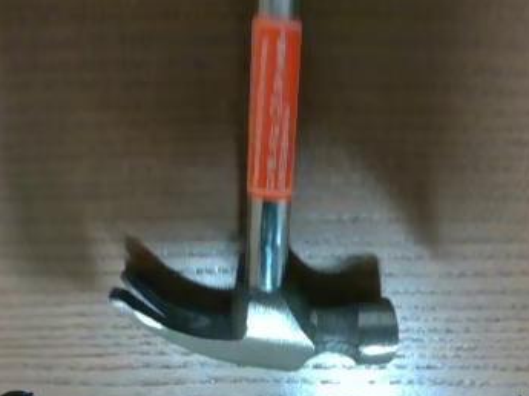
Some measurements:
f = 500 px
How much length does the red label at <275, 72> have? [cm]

approx. 3.5 centimetres

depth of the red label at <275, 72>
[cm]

approx. 9.7 centimetres

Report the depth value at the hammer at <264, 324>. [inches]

approx. 4.4 inches

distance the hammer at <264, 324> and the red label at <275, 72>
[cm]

approx. 5.4 centimetres

